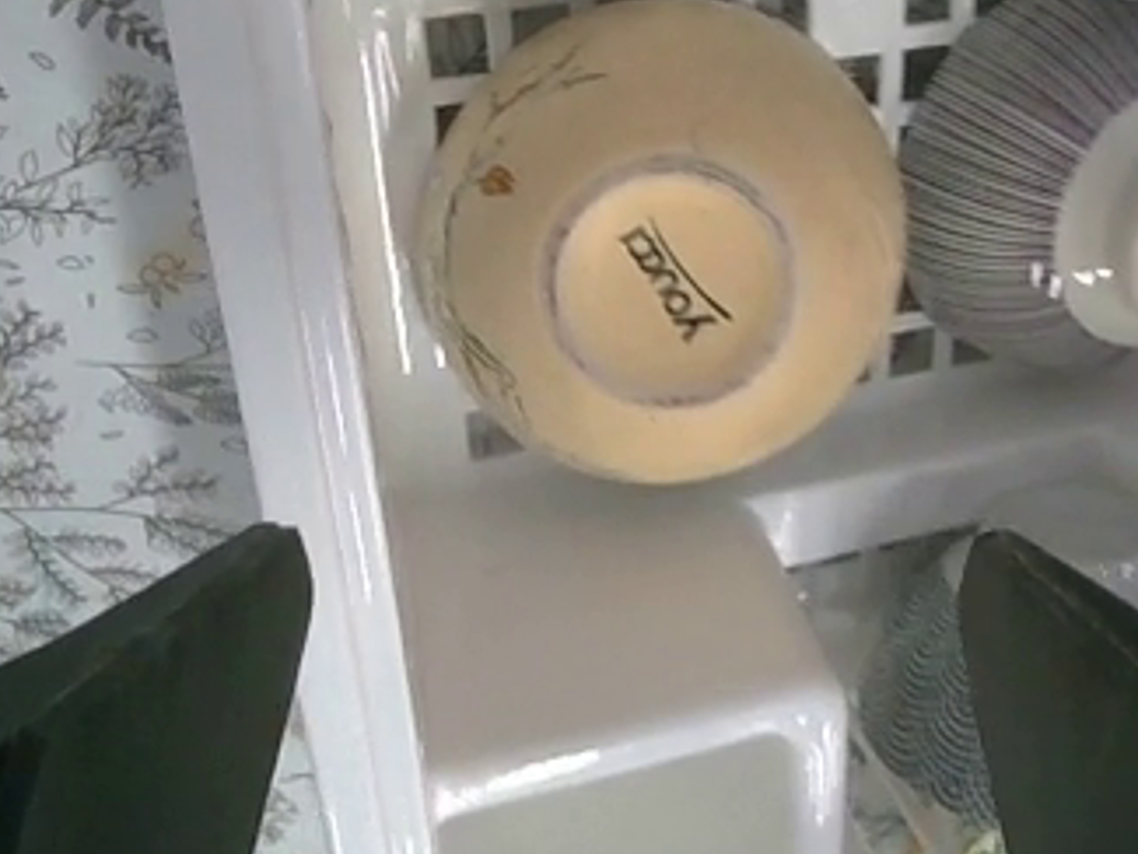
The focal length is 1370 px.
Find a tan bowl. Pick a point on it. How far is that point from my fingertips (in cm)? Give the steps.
Where the fingertips would meet: at (630, 546), depth ≈ 14.9 cm
Tan bowl: at (660, 246), depth ≈ 26.2 cm
Forward = object depth - fingertip depth = 26.2 - 14.9 = 11.3 cm
Right of the fingertips ≈ 0.3 cm
Down from the fingertips ≈ -4.3 cm
Total distance = √(forward² + right² + down²) = √(11.3² + 0.3² + (-4.3)²) = 12.1 cm
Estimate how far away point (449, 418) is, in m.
0.358
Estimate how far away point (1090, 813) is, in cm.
10.4
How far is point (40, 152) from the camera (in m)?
0.302
